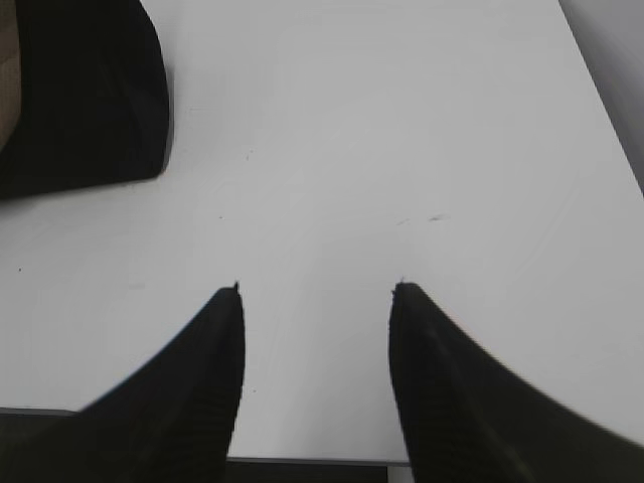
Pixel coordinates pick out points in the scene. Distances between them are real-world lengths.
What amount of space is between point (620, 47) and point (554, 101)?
110mm

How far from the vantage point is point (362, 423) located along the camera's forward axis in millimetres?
309

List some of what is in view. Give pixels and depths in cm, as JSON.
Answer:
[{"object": "bag", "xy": [86, 96], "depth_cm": 35.3}]

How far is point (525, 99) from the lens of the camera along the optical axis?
18.35 inches

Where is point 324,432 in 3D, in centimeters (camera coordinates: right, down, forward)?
(0.0, 12.9, 30.6)

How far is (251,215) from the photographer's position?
39.4cm

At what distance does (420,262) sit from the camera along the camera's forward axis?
371 millimetres

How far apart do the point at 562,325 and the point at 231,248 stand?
243 mm

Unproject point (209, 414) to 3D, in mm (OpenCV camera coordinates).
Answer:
(-20, 33, 85)

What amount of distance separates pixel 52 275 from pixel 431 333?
350mm

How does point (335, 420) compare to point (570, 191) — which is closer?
point (335, 420)

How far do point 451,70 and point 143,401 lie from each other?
1.564 feet

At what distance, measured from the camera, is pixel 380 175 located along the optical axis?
41.6 cm

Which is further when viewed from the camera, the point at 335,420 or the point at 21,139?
the point at 21,139

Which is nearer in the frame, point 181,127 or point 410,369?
point 410,369

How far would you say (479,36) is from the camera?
517 millimetres

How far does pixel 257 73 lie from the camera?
486 mm

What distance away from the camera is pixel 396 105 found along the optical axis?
0.462m
